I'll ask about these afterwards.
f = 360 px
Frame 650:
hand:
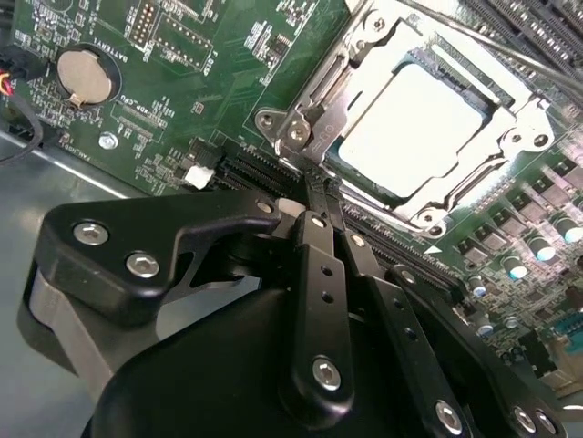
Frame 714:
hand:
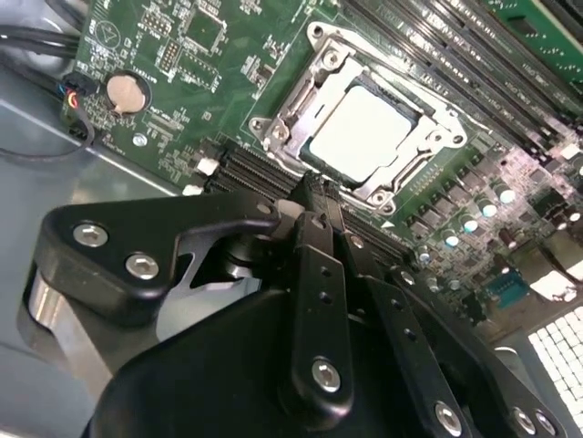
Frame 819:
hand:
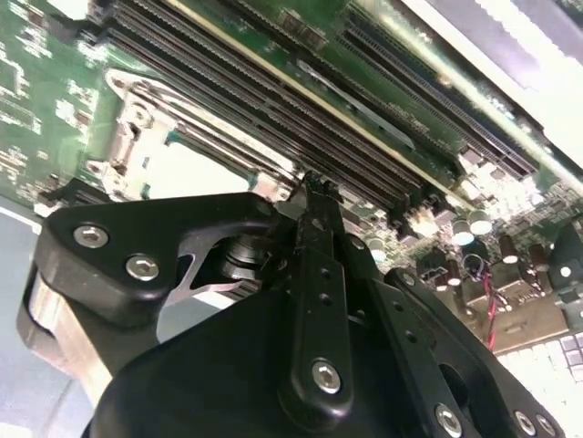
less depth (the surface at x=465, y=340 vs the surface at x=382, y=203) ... The surface at x=465, y=340.
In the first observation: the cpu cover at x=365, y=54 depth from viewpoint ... 12.4 cm.
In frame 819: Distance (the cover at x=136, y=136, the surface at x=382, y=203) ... 11.1 cm.
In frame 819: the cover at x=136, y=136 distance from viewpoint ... 15.3 cm.
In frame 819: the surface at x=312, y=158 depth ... 15.2 cm.
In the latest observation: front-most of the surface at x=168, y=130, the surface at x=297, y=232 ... The surface at x=297, y=232.
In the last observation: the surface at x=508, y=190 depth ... 15.0 cm.
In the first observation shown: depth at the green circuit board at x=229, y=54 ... 13.1 cm.
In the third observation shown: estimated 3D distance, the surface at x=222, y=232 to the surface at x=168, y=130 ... 7.0 cm.
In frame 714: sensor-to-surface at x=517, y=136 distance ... 18.8 cm.
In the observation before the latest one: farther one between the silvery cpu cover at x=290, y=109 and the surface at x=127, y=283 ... The silvery cpu cover at x=290, y=109.
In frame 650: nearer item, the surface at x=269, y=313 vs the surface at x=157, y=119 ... The surface at x=269, y=313.
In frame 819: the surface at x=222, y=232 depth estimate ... 9.9 cm.
